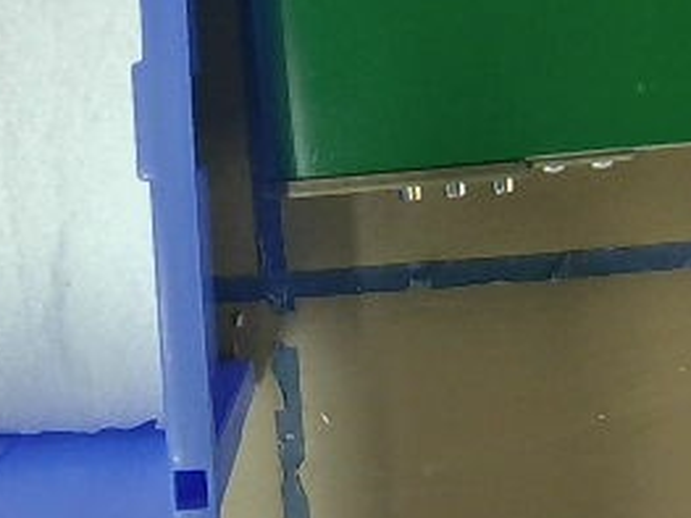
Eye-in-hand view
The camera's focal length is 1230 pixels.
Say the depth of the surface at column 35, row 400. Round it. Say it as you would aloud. forty-four centimetres
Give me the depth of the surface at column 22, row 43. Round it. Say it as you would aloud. forty-two centimetres
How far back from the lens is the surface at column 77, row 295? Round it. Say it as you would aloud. forty-four centimetres
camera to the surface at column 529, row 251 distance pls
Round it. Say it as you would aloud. forty-five centimetres
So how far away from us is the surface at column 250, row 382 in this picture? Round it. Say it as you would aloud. forty-five centimetres
